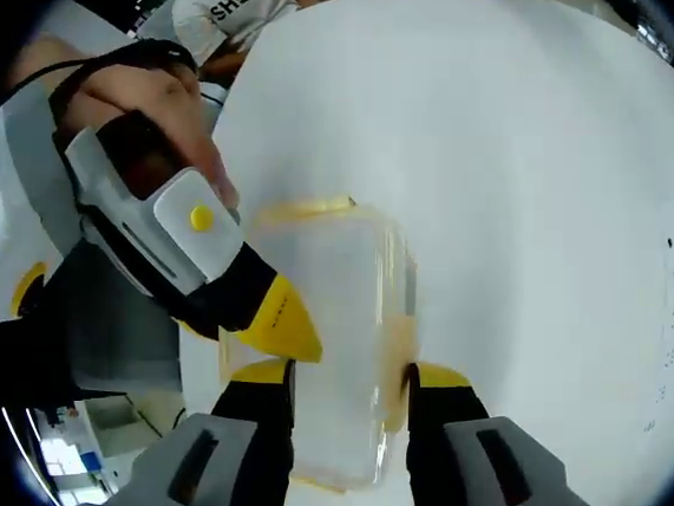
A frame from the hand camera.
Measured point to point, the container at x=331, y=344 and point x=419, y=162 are 16.8 centimetres apart.
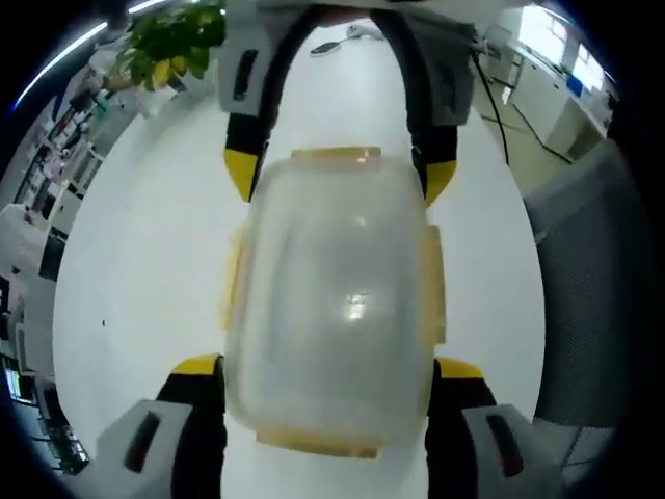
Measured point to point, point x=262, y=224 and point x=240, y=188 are 4.3 centimetres apart.
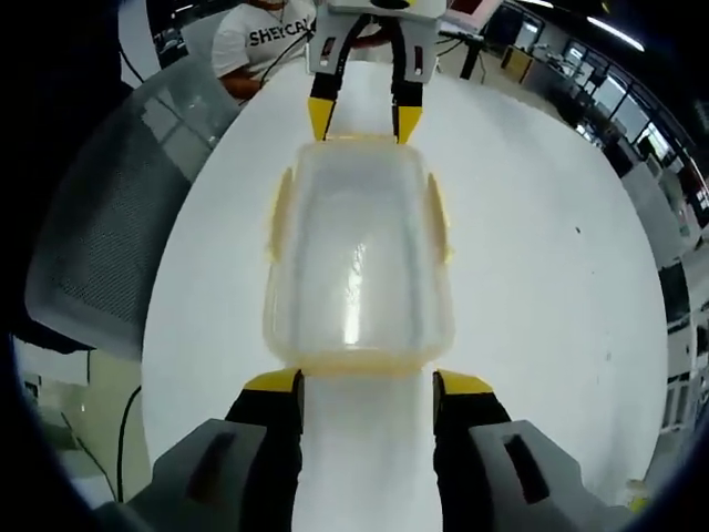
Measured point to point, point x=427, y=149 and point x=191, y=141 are 38.8 centimetres apart.
